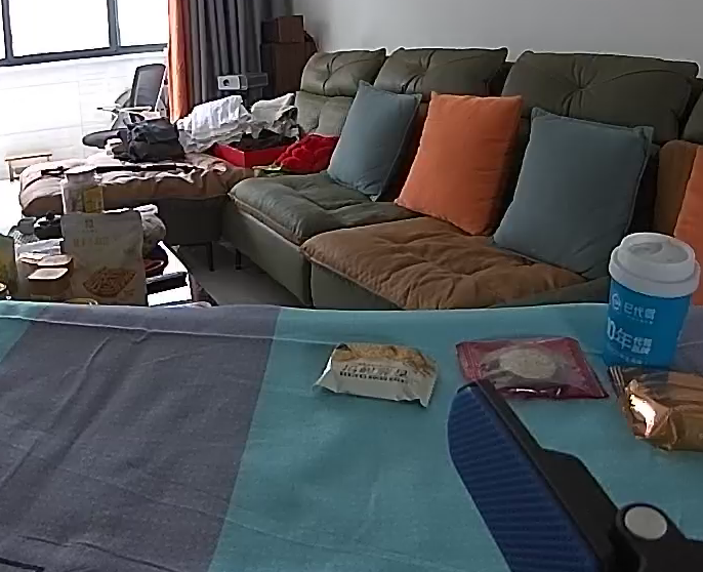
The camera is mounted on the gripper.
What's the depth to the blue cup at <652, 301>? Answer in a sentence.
Its depth is about 33.3 cm.
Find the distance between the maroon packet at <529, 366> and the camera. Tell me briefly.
Estimated at 36.2 cm.
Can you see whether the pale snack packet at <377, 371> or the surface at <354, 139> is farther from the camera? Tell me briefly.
the surface at <354, 139>
